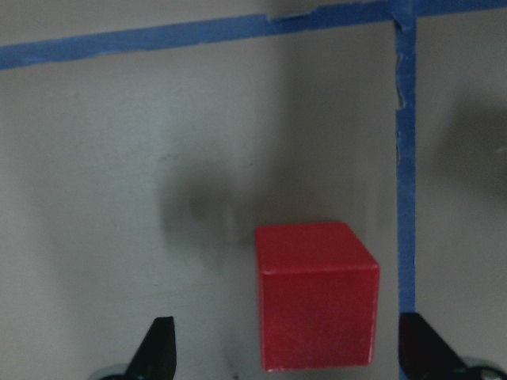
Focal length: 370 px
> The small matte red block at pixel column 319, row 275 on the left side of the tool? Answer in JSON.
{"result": false}
